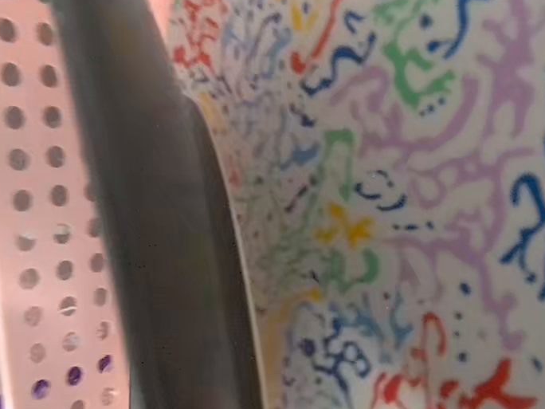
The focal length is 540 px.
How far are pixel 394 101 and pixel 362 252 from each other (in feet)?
0.118

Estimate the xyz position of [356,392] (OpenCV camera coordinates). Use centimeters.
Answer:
(2.2, 4.8, 14.5)

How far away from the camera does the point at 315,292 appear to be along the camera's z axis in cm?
15.6

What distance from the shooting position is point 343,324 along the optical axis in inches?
5.76

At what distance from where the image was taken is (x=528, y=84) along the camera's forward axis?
0.309ft

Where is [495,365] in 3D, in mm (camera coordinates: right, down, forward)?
(43, 29, 105)

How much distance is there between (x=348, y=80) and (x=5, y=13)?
138mm

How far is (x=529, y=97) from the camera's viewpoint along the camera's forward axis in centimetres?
9.5

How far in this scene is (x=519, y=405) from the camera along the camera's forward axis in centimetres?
10.1

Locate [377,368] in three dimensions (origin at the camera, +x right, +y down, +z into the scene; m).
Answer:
(0.026, 0.039, 0.135)

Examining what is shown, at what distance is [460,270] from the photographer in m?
0.111

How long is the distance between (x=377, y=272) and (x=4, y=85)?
15.3 centimetres

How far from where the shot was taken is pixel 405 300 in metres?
0.125

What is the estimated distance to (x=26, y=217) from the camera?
8.13 inches

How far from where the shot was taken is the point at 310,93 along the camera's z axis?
5.90 inches

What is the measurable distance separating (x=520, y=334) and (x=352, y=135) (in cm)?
5.8
